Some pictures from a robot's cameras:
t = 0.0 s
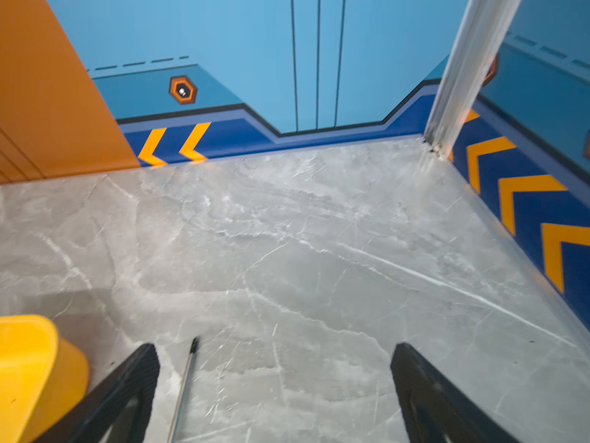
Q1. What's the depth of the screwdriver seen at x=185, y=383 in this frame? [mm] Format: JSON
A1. {"answer_mm": 233}

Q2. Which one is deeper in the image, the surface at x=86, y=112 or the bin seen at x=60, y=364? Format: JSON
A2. {"answer": "surface at x=86, y=112"}

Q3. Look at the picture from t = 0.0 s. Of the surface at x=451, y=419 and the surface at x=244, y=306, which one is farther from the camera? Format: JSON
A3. {"answer": "surface at x=244, y=306"}

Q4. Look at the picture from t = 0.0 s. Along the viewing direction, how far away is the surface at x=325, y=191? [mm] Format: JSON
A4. {"answer_mm": 381}

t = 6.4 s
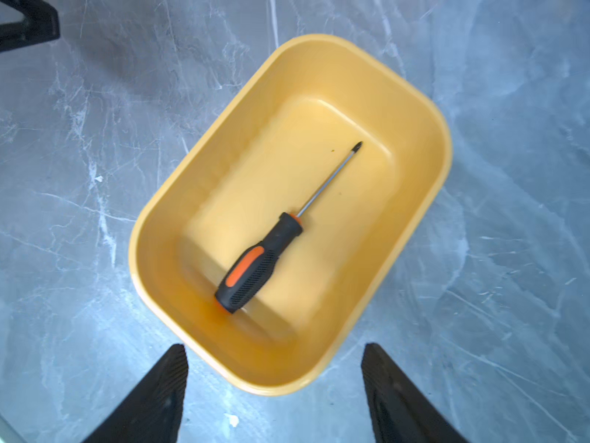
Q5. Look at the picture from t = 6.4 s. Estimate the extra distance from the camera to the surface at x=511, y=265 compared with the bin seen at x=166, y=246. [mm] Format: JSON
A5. {"answer_mm": 39}

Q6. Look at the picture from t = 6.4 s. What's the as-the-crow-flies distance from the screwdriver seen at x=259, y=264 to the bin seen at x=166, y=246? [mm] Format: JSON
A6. {"answer_mm": 85}

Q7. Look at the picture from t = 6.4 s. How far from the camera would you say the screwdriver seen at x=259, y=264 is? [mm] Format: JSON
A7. {"answer_mm": 202}

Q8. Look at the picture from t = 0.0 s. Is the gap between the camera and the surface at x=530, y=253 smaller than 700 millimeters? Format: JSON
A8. {"answer": true}

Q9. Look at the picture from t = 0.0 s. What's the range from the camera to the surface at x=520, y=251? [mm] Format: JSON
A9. {"answer_mm": 357}

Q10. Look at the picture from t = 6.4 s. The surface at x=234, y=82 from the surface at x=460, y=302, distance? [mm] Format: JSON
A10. {"answer_mm": 307}

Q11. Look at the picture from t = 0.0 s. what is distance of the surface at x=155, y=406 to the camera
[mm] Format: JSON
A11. {"answer_mm": 223}

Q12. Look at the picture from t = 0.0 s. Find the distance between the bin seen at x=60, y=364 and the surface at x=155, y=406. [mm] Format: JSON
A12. {"answer_mm": 86}

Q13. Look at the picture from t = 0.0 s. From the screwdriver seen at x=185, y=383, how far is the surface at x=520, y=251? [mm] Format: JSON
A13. {"answer_mm": 443}

